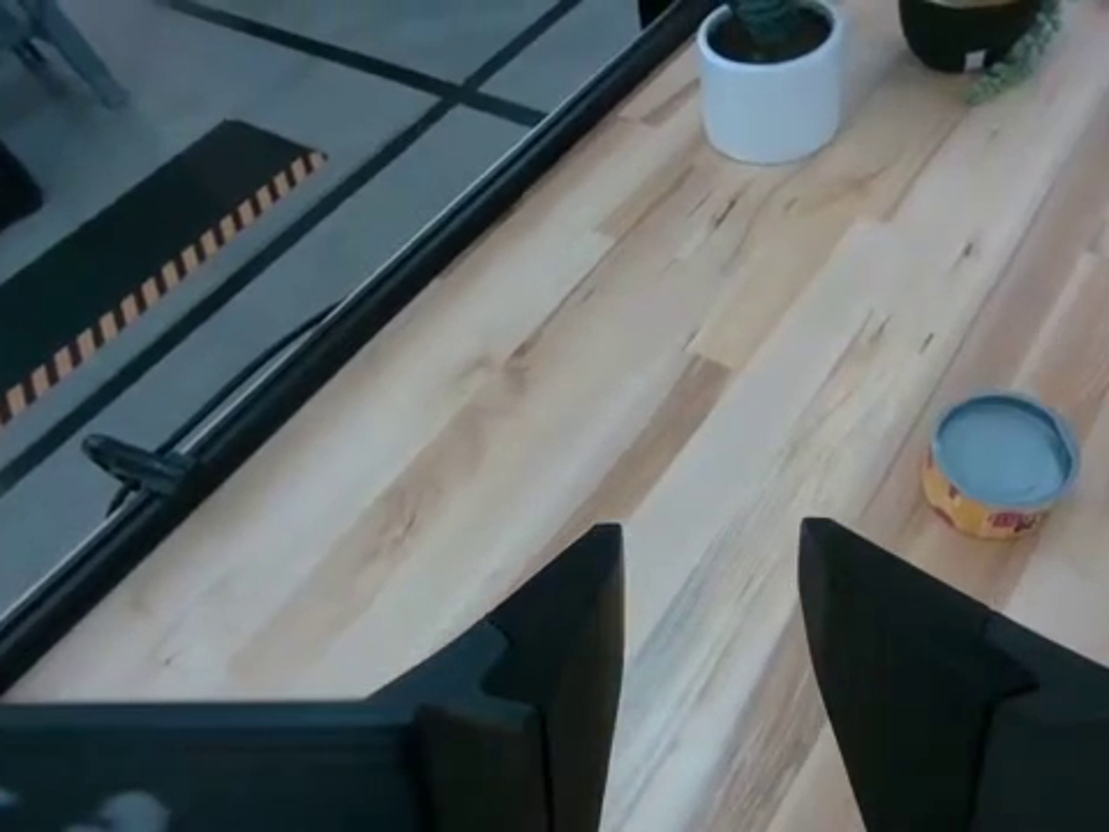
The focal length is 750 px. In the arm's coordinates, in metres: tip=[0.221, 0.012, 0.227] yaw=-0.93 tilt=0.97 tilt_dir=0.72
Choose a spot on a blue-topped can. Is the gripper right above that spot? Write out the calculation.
Blue-topped can: pixel (1003, 458)
Where the gripper would land: (734, 810)
Gap right in the image ≈ 0.136 m
Gap up in the image ≈ 0.141 m
Image right, in the arm's axes = (cos(yaw), sin(yaw)) = (cos(-0.93), sin(-0.93)) = (0.598, -0.802)
Image up, in the arm's axes = (-sin(yaw), cos(yaw)) = (0.802, 0.598)
Move = gap right × image right + gap up × image up = 0.136 × (0.598, -0.802) + 0.141 × (0.802, 0.598) = (0.194, -0.025) m
New position = tip + move = (0.221, 0.012) + (0.194, -0.025) = (0.415, -0.013) m
Length of the move = √(0.194² + (-0.025)²) = 0.196 m
Lined up (within 0.02 m)? 0.196 ≥ 0.02, so no
